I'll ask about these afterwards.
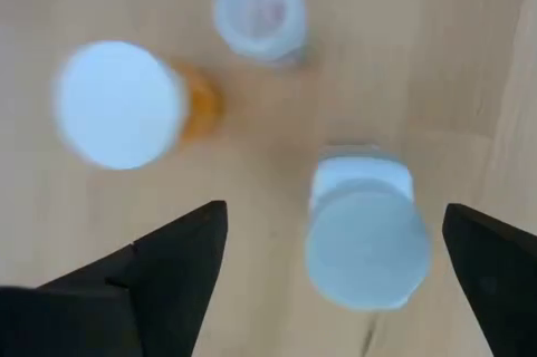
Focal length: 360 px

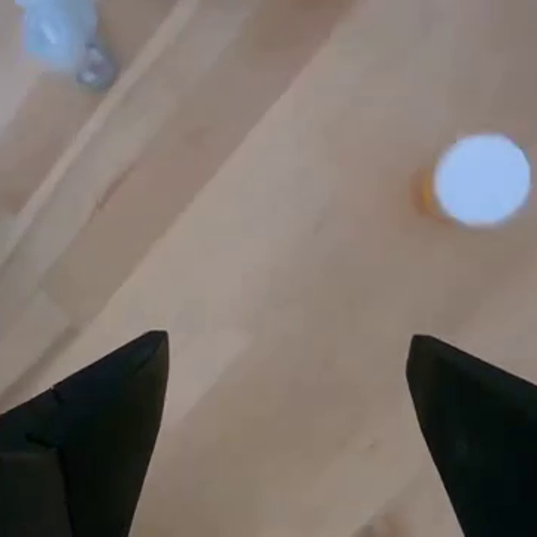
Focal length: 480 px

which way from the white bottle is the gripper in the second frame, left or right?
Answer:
right
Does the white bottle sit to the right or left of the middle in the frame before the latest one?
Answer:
right
